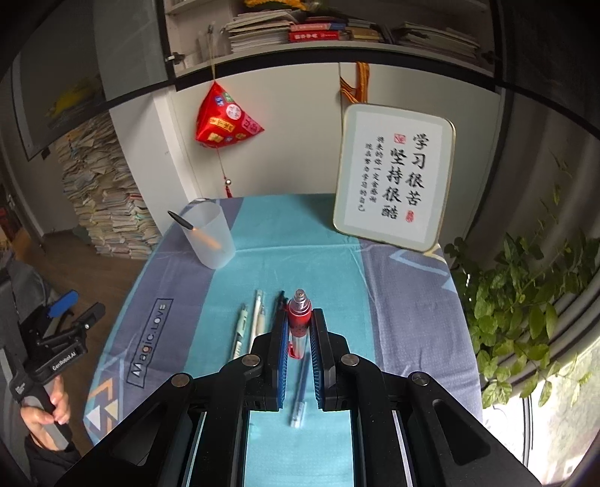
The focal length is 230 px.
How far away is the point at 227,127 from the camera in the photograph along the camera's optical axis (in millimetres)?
508

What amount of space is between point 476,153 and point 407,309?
0.65m

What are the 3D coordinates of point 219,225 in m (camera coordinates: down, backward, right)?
(-0.048, -0.346, -0.124)

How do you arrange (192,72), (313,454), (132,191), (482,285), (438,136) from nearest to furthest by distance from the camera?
(313,454) → (438,136) → (482,285) → (192,72) → (132,191)

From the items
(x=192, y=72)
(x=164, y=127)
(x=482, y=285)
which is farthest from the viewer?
(x=164, y=127)

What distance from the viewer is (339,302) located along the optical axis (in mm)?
322

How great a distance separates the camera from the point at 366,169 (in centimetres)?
36.2

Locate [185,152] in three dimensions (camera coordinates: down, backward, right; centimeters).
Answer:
(-36.1, -67.7, -39.0)

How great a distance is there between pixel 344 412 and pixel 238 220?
41.3cm

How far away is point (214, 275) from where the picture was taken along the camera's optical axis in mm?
380

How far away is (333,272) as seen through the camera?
0.36m

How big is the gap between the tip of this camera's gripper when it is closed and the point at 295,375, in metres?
0.16

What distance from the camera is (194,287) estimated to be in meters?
0.36

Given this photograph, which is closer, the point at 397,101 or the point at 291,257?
the point at 291,257

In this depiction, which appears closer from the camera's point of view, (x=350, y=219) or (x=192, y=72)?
(x=350, y=219)

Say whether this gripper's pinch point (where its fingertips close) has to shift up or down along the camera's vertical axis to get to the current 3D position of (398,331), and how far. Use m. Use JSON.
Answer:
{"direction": "down", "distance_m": 0.065}

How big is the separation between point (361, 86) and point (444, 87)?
0.827 ft

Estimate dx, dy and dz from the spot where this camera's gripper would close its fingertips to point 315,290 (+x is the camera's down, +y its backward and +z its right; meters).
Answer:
(0.014, -0.213, 0.025)

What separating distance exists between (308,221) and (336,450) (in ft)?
1.28

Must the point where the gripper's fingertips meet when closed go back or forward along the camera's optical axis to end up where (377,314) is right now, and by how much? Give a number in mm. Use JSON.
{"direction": "forward", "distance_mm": 172}

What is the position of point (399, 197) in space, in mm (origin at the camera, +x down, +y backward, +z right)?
(-98, -355, 170)

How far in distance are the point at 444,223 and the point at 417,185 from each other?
1.915 feet

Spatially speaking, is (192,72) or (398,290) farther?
(192,72)

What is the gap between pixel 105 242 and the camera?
1.19 m

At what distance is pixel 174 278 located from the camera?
381 millimetres

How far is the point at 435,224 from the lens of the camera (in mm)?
341

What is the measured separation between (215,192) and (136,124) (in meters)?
0.41
